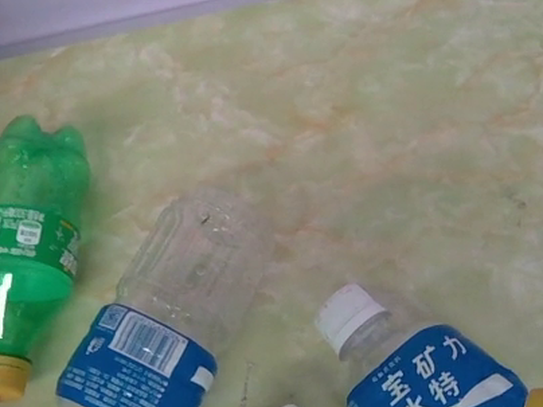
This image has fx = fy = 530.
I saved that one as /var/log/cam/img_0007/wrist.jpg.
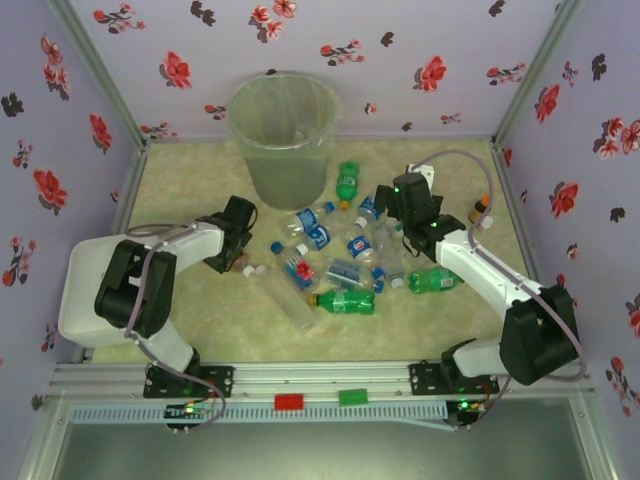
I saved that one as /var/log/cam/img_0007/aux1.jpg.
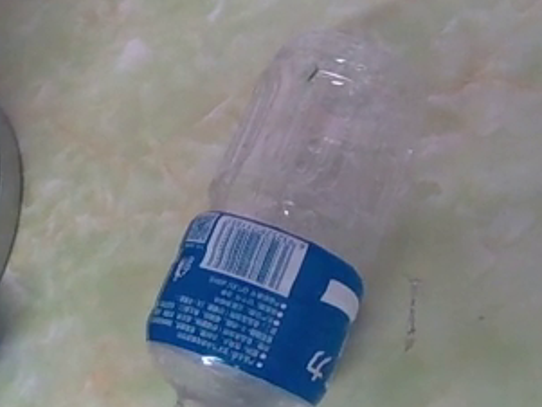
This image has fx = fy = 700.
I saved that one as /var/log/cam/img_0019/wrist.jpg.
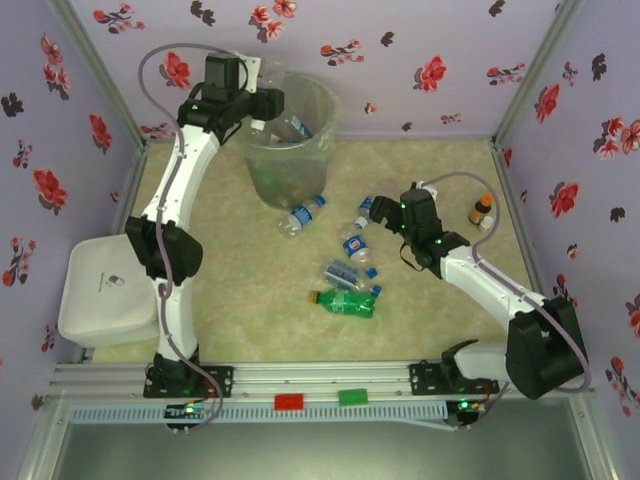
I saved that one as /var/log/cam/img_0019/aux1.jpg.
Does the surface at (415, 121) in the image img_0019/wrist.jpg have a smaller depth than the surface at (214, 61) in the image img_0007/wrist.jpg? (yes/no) yes
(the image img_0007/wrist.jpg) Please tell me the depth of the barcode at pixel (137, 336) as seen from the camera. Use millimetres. around 222 mm
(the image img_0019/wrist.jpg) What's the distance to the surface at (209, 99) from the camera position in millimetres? around 335 mm
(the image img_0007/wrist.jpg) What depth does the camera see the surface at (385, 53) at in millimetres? around 390 mm
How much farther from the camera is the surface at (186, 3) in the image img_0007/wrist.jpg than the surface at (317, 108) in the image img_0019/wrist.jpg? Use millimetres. 221 mm
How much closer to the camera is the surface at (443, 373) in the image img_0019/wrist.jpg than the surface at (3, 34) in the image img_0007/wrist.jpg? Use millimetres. 212 mm
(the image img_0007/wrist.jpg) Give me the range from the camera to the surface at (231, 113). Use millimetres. around 370 mm
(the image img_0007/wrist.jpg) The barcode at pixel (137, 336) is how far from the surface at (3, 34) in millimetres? around 354 mm
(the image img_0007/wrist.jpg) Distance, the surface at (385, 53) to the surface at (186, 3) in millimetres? around 181 mm
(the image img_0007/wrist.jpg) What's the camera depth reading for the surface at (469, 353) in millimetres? around 210 mm
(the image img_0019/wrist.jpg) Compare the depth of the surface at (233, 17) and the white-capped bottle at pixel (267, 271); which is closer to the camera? the white-capped bottle at pixel (267, 271)
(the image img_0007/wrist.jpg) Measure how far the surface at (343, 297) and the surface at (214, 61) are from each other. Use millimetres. around 231 mm
